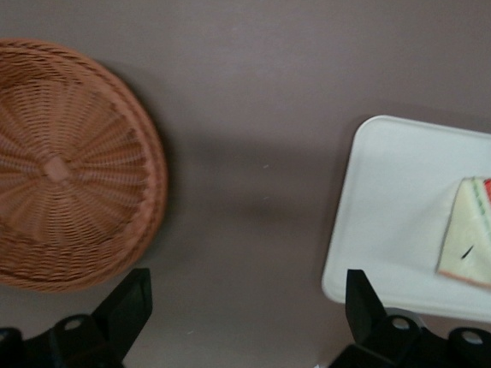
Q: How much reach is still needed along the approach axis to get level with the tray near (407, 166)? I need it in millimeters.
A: Roughly 273 millimeters.
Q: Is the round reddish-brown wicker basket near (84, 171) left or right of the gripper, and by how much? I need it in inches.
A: Something like 8.9 inches left.
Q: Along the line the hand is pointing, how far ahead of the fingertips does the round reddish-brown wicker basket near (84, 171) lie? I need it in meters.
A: Roughly 0.254 meters.
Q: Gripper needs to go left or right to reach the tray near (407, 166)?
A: Right, as far as I can tell.
